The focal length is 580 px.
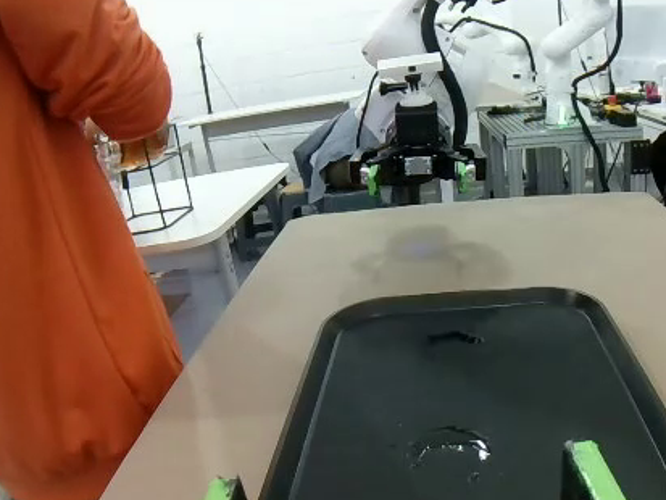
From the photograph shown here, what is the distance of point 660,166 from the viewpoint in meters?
2.531

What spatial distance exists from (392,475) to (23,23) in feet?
1.378

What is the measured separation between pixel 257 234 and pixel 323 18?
168.2cm

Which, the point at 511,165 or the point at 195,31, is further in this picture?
the point at 195,31

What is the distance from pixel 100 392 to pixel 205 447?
0.132 meters

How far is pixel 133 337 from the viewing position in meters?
0.519

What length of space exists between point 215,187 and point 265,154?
111.38 inches

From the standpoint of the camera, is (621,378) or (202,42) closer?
(621,378)

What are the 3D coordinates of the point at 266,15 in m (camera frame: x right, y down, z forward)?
(-0.502, -1.685, 3.951)

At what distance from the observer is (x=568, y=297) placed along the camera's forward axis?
0.534 meters

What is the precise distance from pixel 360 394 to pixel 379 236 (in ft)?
1.315

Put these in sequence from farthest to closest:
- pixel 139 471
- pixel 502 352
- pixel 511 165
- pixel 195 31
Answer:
pixel 195 31, pixel 511 165, pixel 502 352, pixel 139 471

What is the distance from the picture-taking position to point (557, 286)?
0.543 meters

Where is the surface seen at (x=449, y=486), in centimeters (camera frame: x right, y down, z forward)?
(7.2, 14.9, 34.0)

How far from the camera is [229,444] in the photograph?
0.418 m

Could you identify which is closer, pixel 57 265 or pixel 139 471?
pixel 139 471

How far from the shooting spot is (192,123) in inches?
151.36

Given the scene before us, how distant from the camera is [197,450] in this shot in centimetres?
41.4

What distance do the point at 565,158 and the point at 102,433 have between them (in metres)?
2.459

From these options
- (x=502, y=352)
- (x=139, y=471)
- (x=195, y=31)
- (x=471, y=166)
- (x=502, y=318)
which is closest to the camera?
(x=139, y=471)

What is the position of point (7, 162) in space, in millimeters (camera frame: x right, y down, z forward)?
(-262, -76, 415)

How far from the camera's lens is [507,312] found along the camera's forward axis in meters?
0.550

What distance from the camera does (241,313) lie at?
0.641 metres
